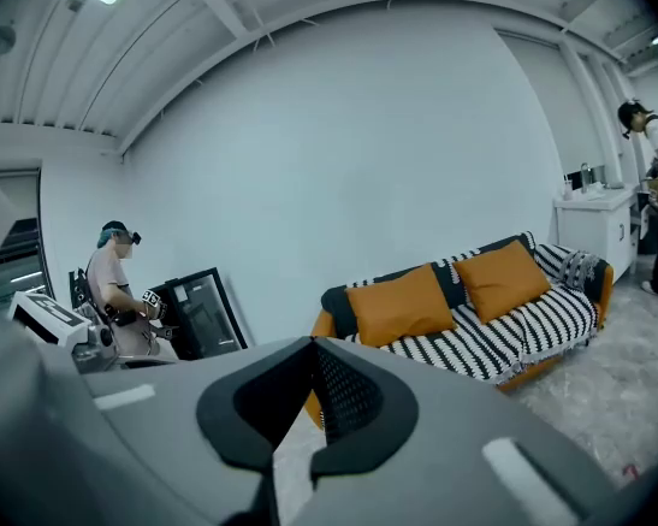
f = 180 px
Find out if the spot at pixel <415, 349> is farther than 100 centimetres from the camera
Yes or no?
no
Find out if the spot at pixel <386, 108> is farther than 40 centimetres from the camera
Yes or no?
yes
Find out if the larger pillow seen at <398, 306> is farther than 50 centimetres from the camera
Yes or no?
yes
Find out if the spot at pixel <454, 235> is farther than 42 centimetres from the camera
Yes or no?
yes
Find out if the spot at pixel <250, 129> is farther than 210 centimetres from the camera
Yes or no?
no
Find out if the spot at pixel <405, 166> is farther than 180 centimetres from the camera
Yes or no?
no
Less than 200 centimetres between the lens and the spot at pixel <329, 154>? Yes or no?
yes
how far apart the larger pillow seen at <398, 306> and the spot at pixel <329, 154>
Around 98 centimetres.
